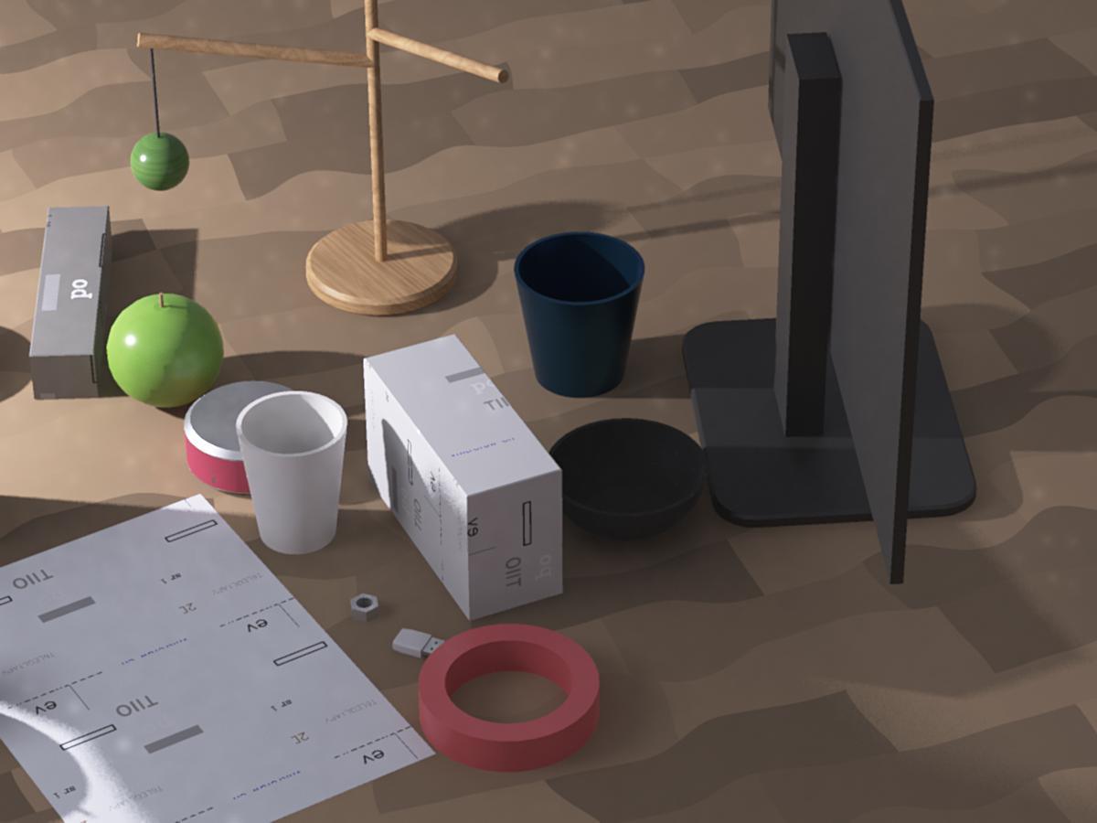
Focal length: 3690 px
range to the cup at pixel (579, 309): 2.40 m
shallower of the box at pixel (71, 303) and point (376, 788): point (376, 788)
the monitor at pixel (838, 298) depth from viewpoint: 2.31 m
